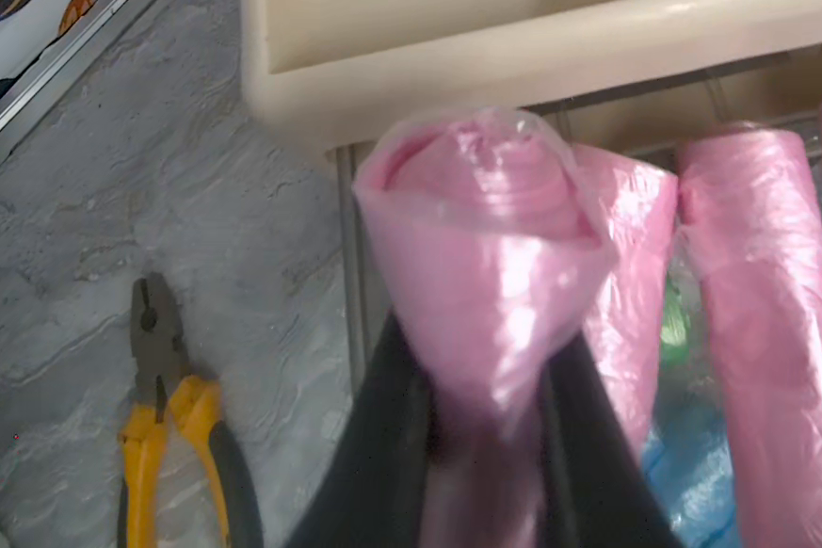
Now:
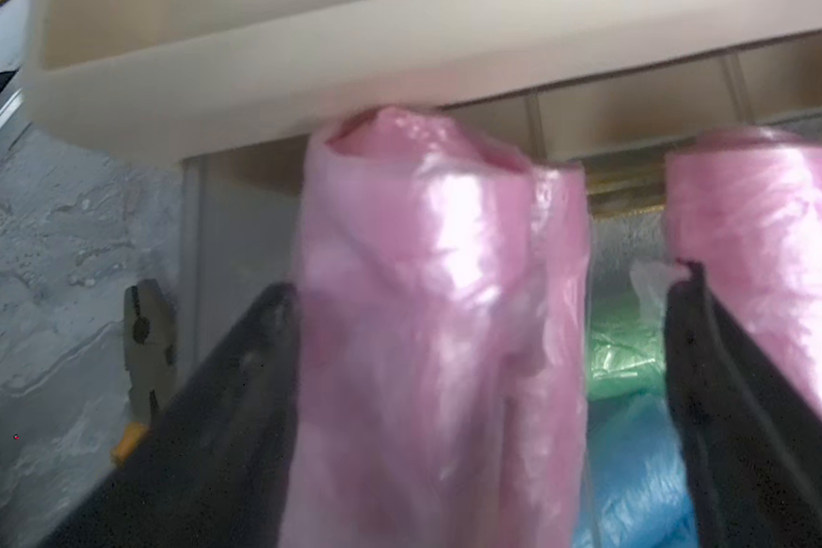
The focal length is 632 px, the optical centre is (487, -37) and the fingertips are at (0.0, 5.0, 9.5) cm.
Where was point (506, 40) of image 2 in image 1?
[589, 54]
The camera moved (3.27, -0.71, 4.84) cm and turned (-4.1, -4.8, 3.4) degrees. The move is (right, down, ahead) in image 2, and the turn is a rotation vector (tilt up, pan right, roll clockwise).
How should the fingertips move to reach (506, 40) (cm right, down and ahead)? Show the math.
In image 1: (589, 54)
Lens distortion: small
Without the rotation = (589, 54) rotated by (4.1, 4.8, -3.4) degrees = (647, 2)
Disparity in x = 647 - 506 = 141 px
Pixels from centre = 647 - 487 = 160 px
Depth = (focal length * move right - pixels from centre * move ahead) / disparity = (632 * 3.27 - 160 * 4.84) / 141 = (2066.64 - 774.4) / 141 = 1292.24 / 141 = 9.2 cm
Right of the camera = (x - centre x) * depth / focal length = (506 - 487) * 9.2 / 632 = 0.3 cm
Down from the camera = (y - centre y) * depth / focal length = (40 - (-37)) * 9.2 / 632 = 1.1 cm
Offset = (right, down, depth) - fingertips = (0.3, 1.1, 9.2) - (0.0, 5.0, 9.5) = (0.3, -3.9, -0.3) cm
Between the fingers? no
